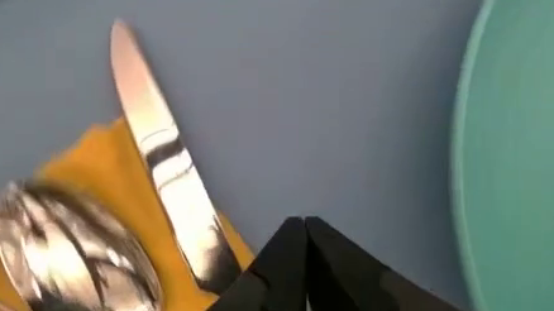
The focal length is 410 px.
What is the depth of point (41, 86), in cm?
14.4
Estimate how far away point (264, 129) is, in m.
0.141
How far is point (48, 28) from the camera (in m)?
0.146
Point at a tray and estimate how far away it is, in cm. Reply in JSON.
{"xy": [334, 77], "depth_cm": 14.2}
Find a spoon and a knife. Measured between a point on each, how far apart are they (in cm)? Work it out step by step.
Spoon: pixel (81, 262), depth ≈ 13.2 cm
Knife: pixel (163, 161), depth ≈ 14.1 cm
Offset across the image ≈ 4.1 cm
Depth offset = 14.1 - 13.2 = 0.9 cm
Distance = √(offset across the image² + depth offset²) = √(4.1² + 0.9²) = 4.2 cm
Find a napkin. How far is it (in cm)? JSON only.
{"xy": [94, 173], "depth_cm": 14.1}
